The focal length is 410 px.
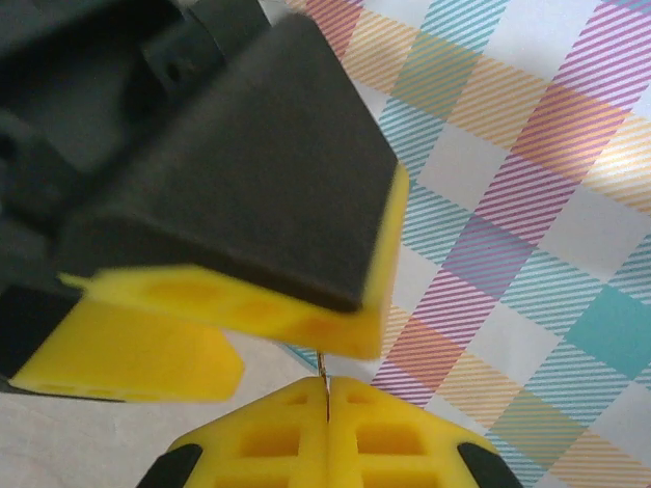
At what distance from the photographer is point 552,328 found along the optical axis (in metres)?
0.526

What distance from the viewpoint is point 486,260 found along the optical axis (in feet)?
1.796

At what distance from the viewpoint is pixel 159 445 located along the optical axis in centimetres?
45.5

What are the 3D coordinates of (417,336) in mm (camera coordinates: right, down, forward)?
(138, 139, 610)

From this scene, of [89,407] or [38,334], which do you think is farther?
[89,407]

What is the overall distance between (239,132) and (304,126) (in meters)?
0.015

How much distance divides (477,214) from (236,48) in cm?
52.1

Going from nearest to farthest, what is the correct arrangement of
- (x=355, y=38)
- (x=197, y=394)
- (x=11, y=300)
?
(x=11, y=300) → (x=197, y=394) → (x=355, y=38)

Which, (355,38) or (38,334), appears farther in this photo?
(355,38)

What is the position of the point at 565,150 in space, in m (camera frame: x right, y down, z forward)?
(0.284, -0.111, 0.483)

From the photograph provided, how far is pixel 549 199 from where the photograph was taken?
0.501m

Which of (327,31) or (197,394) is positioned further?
(327,31)

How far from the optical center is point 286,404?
0.079 meters

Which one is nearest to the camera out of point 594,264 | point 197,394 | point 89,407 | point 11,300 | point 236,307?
point 236,307

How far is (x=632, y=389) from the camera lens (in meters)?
0.498

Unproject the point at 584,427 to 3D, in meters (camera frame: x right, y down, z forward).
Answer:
(0.338, 0.239, 0.530)

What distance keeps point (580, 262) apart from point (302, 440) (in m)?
0.535

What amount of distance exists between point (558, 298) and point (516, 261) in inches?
2.67

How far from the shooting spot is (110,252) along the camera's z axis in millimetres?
44

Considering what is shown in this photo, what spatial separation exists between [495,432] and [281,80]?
645 mm

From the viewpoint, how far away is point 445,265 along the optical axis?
0.573 m

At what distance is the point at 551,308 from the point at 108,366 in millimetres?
540

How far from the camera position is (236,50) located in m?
0.067
